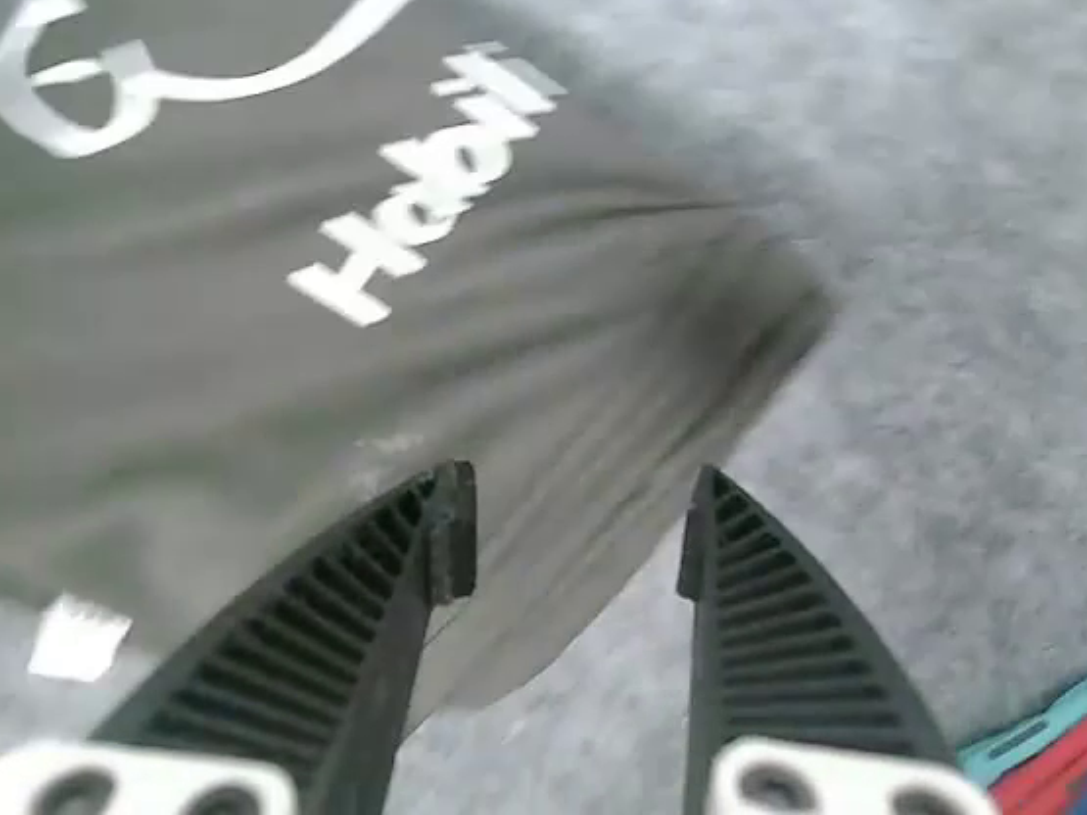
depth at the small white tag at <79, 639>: 9 inches
